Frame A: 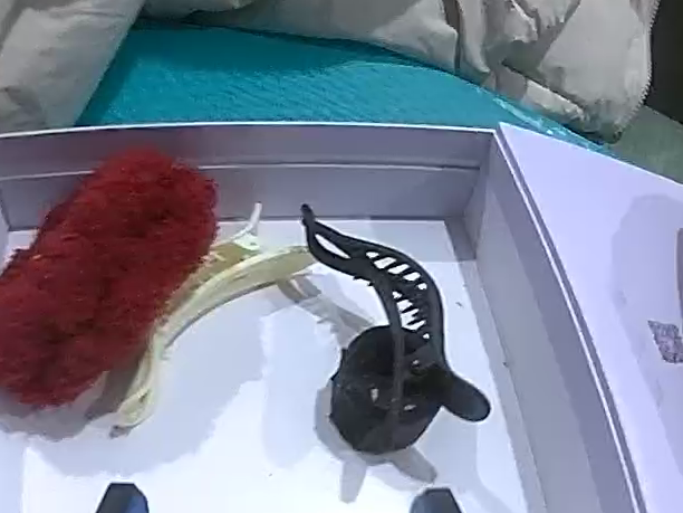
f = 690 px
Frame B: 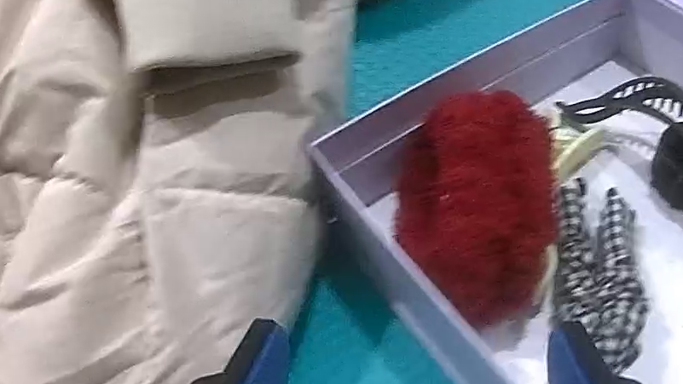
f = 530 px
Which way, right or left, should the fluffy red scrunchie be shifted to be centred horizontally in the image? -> Left.
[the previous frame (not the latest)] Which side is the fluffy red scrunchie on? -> Left.
